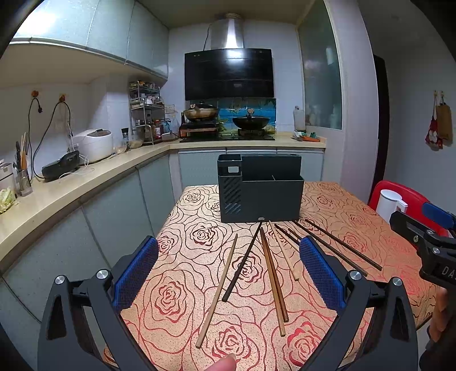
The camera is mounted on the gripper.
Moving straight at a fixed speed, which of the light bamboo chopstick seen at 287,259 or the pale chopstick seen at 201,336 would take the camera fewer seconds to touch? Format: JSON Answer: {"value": "the pale chopstick"}
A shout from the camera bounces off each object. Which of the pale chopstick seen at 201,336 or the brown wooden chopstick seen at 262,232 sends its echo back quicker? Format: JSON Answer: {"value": "the pale chopstick"}
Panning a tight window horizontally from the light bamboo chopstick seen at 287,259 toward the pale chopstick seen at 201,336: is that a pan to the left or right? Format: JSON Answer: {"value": "left"}
